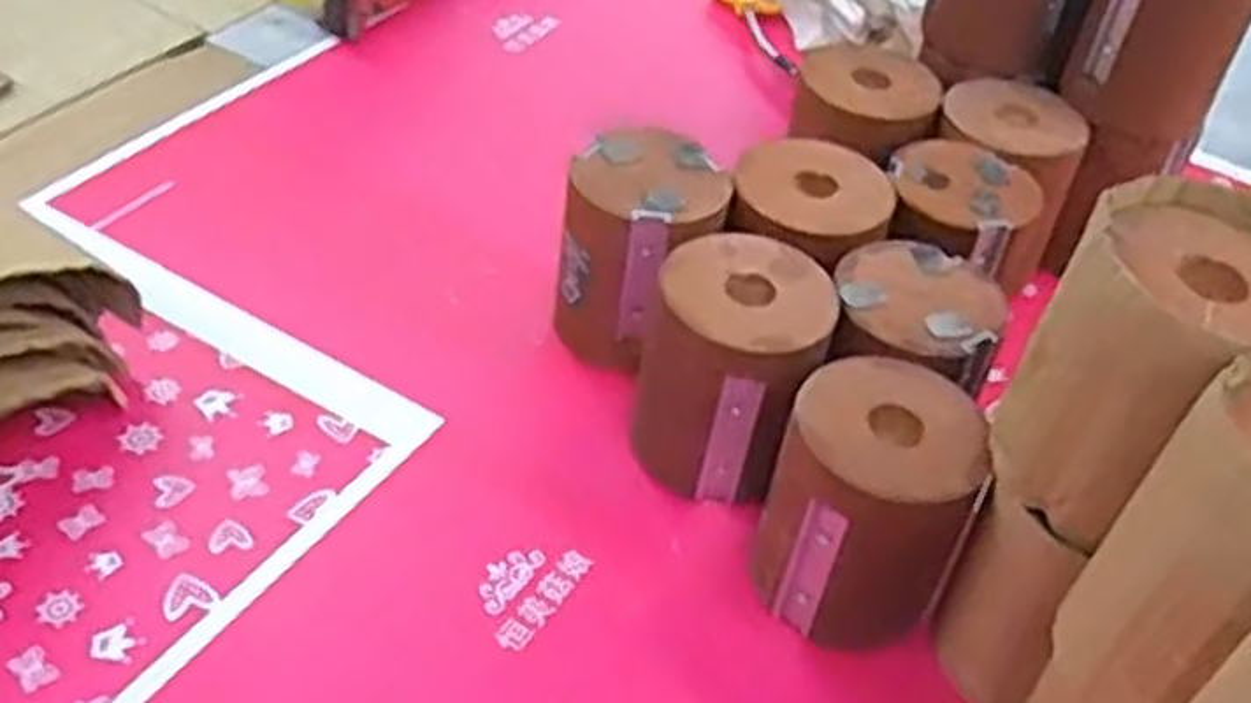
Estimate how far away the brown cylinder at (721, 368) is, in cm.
59.0
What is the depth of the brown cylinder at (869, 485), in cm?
53.4
